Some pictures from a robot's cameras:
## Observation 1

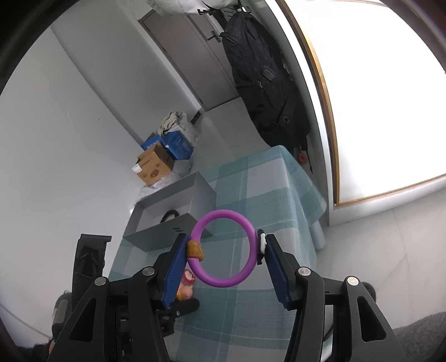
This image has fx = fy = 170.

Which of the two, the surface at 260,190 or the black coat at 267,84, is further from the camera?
black coat at 267,84

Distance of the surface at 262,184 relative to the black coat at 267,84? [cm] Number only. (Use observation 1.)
27.3

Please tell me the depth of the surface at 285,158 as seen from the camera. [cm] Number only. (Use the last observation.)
31.0

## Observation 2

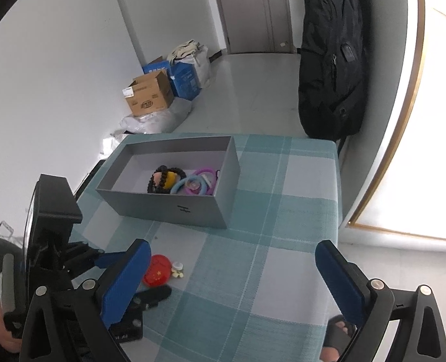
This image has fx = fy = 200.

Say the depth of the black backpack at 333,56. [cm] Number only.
28.6

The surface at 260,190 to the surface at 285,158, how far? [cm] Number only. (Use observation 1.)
9.0

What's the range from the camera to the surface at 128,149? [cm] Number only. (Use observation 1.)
123.5

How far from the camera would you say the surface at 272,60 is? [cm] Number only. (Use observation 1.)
31.7

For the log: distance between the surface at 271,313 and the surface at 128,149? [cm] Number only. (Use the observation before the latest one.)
148.6

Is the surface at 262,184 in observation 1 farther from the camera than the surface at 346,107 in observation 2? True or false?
false

